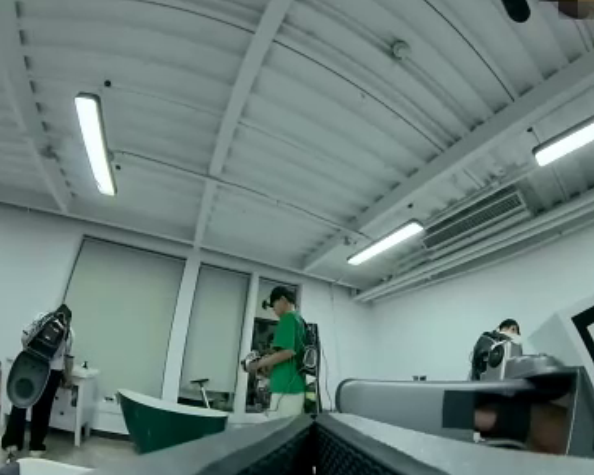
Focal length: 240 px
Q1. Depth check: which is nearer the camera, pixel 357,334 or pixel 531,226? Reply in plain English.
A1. Measured from the camera, the closer of pixel 357,334 and pixel 531,226 is pixel 531,226.

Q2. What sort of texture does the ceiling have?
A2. Ridged, corrugated panels

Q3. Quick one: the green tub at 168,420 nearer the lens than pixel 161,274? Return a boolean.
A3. True

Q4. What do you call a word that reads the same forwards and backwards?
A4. A palindrome

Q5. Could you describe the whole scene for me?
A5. This is a tilted, low view of a white room with a ridged ceiling, exposed beams and long bright lights. Three people wearing packs on their backs are spread around the room, and the one near the middle wears a green shirt and a dark cap. Tall windows with pale blinds line the back wall, and large grey and dark shapes fill the bottom of the view.

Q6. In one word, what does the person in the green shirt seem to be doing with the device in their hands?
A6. Operating

